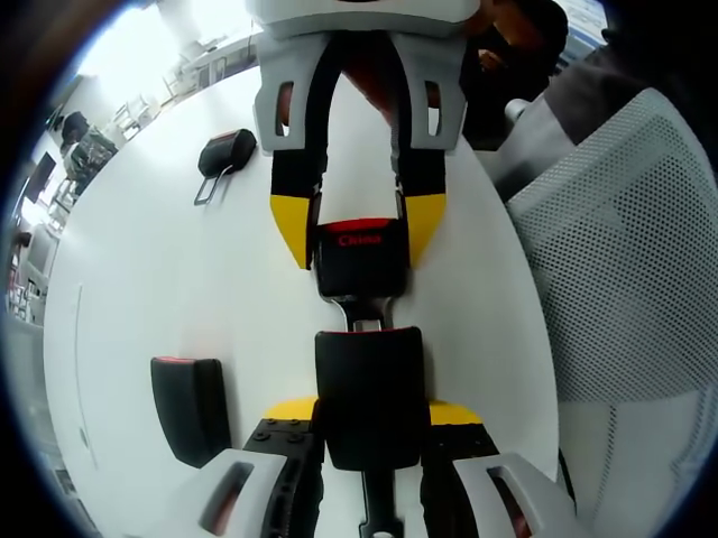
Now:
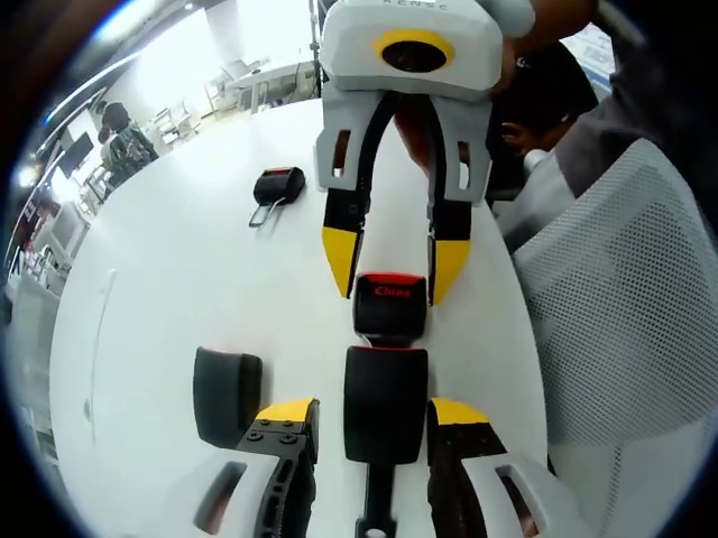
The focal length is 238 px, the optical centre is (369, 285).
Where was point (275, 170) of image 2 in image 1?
[220, 137]
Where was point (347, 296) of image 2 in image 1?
[306, 267]
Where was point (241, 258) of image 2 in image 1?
[190, 242]
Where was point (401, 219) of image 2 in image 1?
[367, 168]
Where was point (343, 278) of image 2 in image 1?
[300, 250]
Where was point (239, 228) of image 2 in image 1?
[188, 209]
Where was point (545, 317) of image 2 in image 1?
[548, 270]
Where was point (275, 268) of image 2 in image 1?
[225, 247]
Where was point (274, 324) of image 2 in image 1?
[229, 314]
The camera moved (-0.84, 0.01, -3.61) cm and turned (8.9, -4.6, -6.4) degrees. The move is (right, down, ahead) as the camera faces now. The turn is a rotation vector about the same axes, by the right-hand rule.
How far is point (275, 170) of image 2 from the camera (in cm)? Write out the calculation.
Same point in image 1: (220, 137)
Lens distortion: too large to triangulate
Estimated depth: about 22.9 cm
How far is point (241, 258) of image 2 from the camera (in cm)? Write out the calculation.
Same point in image 1: (190, 242)
Lens distortion: too large to triangulate
Estimated depth: about 20.8 cm
